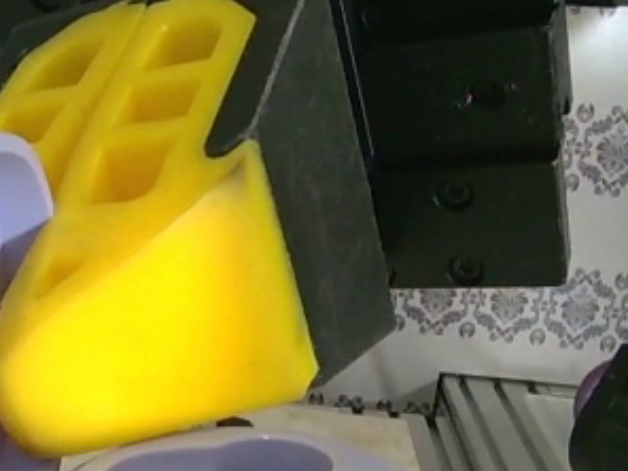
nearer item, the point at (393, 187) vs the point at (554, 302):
The point at (393, 187).
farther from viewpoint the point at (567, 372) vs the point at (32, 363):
The point at (567, 372).
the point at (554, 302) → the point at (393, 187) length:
23.5 in.
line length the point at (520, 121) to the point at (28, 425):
3.6 in.
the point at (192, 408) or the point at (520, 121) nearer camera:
The point at (192, 408).
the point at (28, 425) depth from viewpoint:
3.2 in.
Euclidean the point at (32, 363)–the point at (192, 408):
0.8 in.
